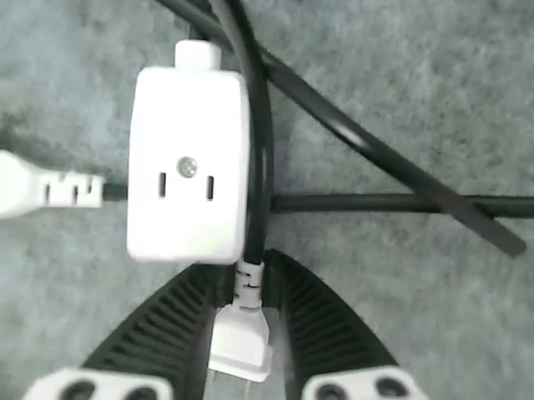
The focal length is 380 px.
Operator: Which one's nearer, the outlet socket located at [188, 162] or the plug located at [240, 342]? Reply in plain English.
Robot: It's the outlet socket.
Operator: In the real world, how long is the outlet socket located at [188, 162]? Reply in plain English.
Robot: I'd guess 4.9 centimetres.
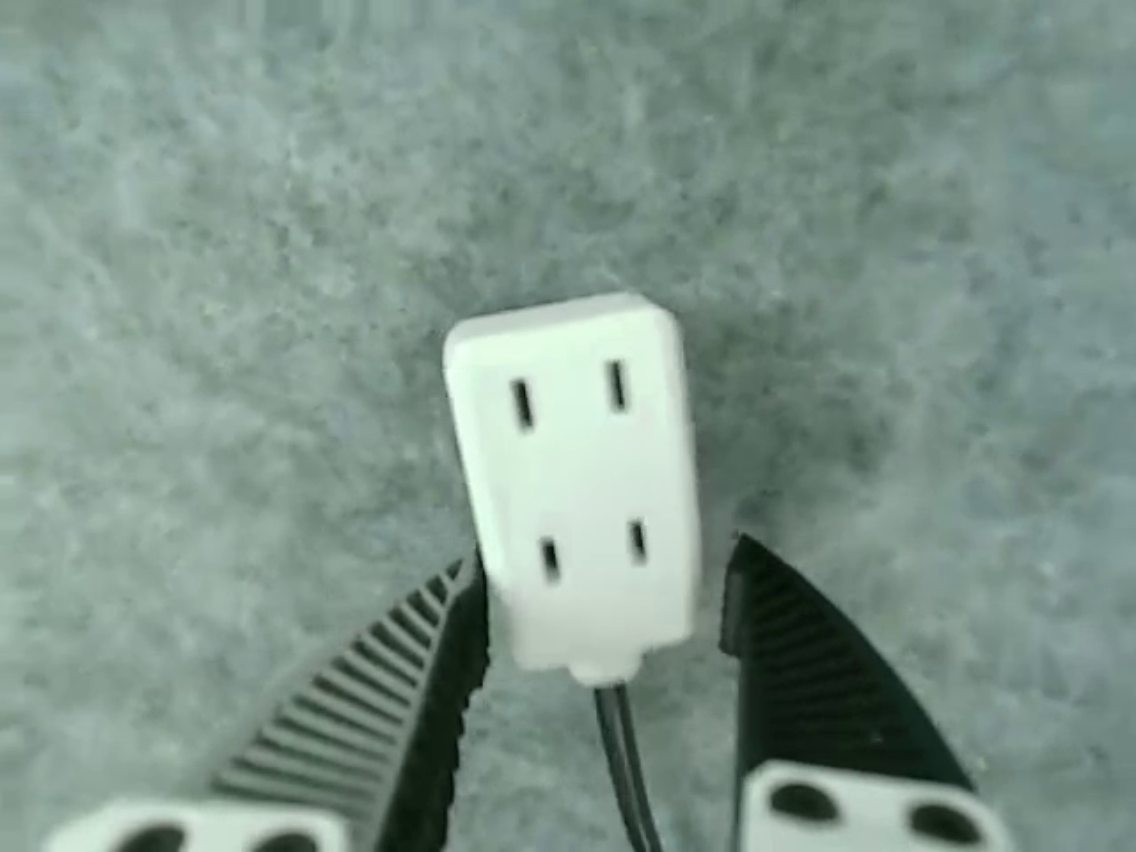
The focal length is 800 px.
Operator: In the real world, how long is the outlet block located at [565, 446]? Reply in plain English.
Robot: I'd guess 5.2 centimetres.
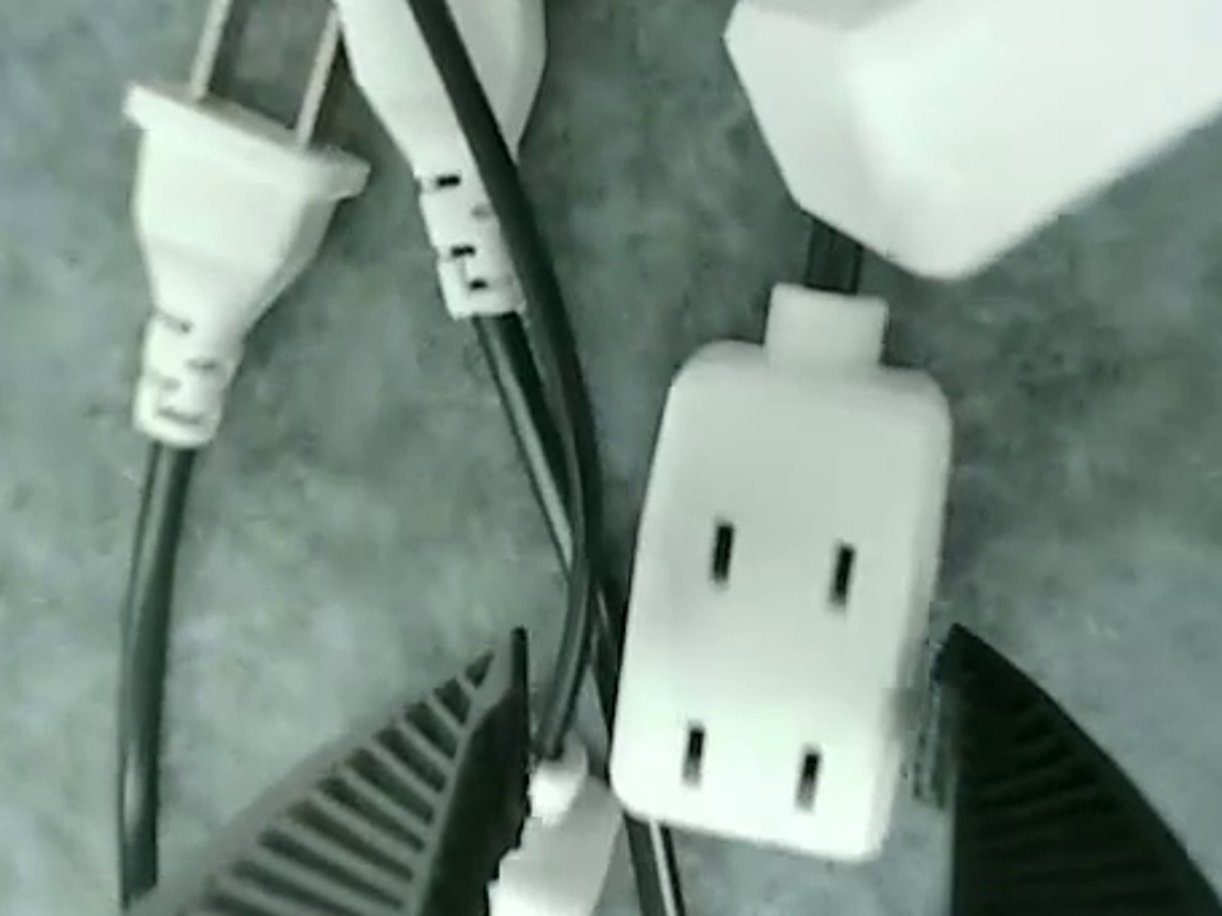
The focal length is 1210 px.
Operator: In the real world, how long is the white outlet socket located at [780, 608]? Reply in plain English.
Robot: I'd guess 5.8 centimetres.
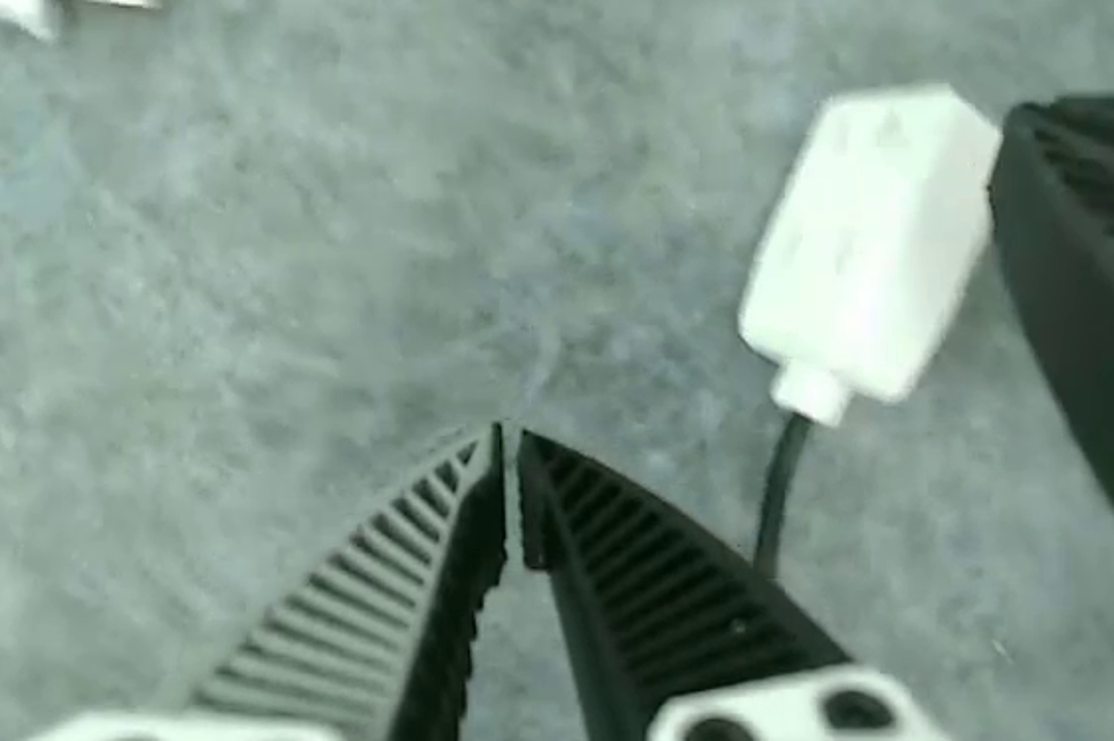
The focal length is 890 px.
Operator: In the real world, how long is the single socket located at [873, 246]? Reply in plain English.
Robot: I'd guess 6.1 centimetres.
